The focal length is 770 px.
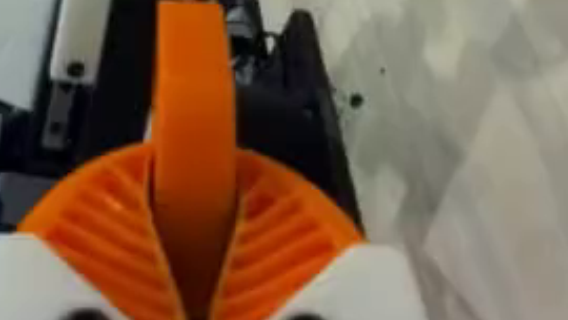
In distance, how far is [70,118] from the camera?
32.7 cm

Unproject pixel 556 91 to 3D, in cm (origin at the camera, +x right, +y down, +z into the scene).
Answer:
(10.9, -2.8, 32.8)

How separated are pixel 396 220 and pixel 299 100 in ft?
0.401

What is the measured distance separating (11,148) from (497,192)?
0.269 metres

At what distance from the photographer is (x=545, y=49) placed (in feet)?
1.104

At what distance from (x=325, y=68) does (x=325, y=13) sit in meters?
0.041

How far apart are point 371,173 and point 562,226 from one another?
14.8cm

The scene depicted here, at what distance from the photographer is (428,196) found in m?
0.399

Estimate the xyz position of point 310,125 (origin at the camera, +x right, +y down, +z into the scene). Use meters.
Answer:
(0.016, -0.022, 0.492)

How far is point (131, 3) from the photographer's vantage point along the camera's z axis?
0.987 feet

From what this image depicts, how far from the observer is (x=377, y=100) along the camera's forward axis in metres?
0.454

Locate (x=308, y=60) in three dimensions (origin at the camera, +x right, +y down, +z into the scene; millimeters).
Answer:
(16, -68, 526)

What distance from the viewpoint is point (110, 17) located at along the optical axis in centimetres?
30.1

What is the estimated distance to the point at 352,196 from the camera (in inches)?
18.37

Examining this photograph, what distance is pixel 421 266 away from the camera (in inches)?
15.50

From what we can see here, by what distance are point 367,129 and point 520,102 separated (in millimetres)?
127

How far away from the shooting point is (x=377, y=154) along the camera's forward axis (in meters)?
0.446
